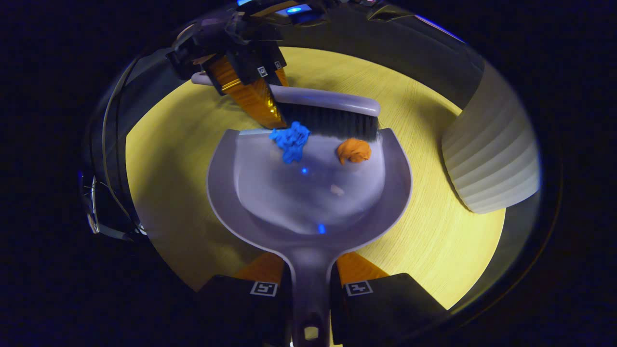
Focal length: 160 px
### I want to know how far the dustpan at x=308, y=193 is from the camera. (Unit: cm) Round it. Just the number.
16

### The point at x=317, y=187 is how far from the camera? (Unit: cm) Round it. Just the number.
16

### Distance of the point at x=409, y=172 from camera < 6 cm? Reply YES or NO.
NO

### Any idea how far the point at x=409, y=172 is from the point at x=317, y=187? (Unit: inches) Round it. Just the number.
4

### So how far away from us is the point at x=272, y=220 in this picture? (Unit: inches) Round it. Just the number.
6

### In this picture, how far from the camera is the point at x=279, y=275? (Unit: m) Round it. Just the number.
0.08

